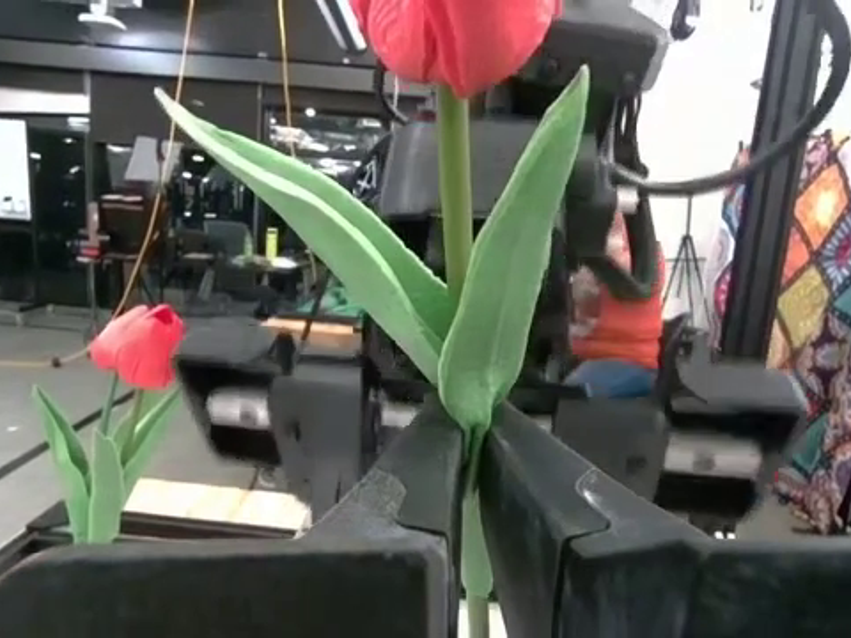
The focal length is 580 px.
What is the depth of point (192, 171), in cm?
443.7
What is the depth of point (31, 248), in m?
4.82
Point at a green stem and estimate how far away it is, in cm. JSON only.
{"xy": [454, 165], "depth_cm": 9.3}
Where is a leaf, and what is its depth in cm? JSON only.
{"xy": [486, 342], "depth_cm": 9.6}
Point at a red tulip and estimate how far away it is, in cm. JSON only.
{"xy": [135, 342], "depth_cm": 31.0}
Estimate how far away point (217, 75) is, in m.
4.55
